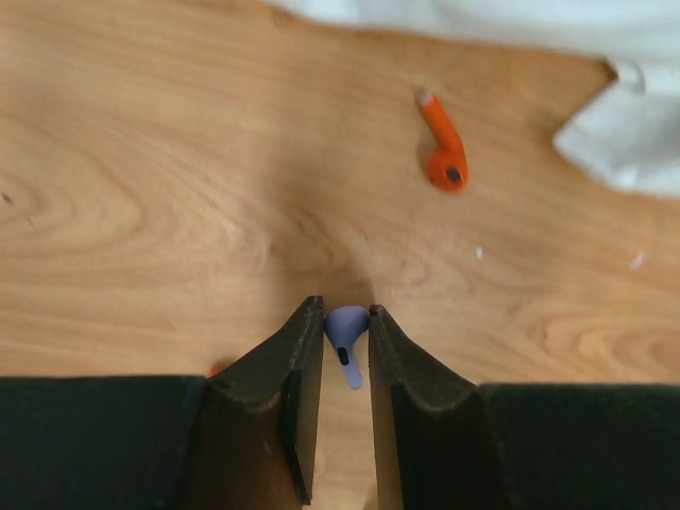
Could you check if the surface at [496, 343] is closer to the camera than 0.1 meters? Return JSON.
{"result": false}
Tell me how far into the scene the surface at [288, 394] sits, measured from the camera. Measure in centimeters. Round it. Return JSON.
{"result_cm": 7}
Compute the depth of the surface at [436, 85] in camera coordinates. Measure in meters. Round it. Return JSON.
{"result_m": 0.14}
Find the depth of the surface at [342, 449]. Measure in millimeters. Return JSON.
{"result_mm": 169}
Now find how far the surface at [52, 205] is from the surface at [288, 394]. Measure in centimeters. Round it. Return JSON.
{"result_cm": 12}
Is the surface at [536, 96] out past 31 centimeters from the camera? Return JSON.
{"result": false}
